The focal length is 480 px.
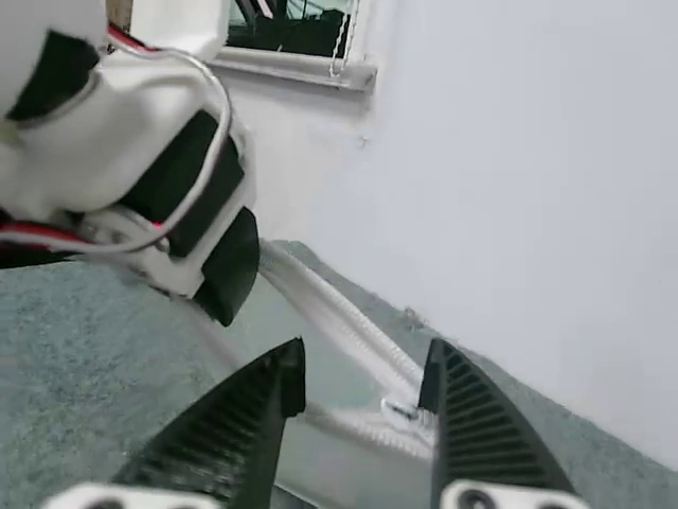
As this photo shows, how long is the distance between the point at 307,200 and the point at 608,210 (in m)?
0.412

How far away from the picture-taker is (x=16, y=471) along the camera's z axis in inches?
11.77

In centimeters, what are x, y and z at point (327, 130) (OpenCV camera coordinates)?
(-2.8, -17.1, 65.7)

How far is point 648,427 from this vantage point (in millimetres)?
415

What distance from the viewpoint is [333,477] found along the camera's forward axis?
33.6 cm

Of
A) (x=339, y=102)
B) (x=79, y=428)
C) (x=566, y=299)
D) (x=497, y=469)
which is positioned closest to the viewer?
(x=497, y=469)

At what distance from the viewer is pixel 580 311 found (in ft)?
1.463

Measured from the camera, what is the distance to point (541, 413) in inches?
17.72

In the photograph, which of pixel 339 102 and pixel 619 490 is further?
pixel 339 102

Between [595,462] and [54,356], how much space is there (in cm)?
46.3

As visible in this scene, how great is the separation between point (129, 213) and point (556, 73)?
0.420 meters

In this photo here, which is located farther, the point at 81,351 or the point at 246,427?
the point at 81,351

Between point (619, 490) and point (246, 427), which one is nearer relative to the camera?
point (246, 427)

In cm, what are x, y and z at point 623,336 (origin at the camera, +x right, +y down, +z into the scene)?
(24.2, 7.2, 42.2)

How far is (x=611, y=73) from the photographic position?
1.302 feet

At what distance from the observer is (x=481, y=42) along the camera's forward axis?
1.557 ft

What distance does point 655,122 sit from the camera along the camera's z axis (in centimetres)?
38.0

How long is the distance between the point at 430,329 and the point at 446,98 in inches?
10.14

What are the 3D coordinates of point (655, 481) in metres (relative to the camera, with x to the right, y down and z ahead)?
(0.253, 0.187, 0.393)

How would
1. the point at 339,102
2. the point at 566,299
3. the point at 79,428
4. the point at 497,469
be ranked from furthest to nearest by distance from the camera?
1. the point at 339,102
2. the point at 566,299
3. the point at 79,428
4. the point at 497,469

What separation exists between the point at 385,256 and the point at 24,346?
0.388 m

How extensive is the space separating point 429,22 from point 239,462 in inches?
20.68

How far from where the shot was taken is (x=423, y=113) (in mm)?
539
